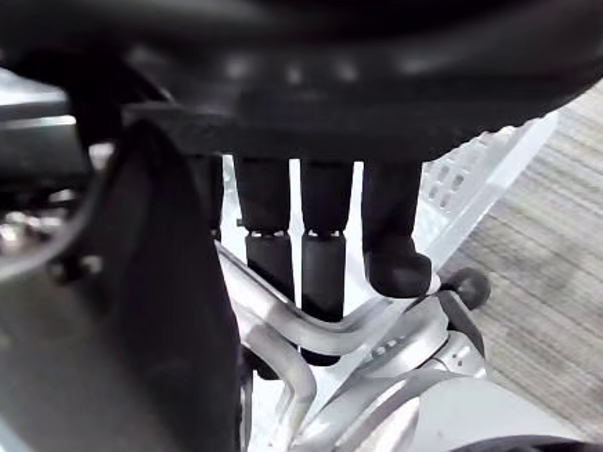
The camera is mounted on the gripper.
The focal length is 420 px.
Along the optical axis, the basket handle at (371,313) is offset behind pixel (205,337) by 6.5 centimetres.
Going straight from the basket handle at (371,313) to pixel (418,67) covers 9.0 centimetres.
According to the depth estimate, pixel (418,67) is 5.1 centimetres from the camera.
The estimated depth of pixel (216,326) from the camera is 6.5 centimetres.
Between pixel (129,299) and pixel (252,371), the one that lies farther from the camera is pixel (252,371).
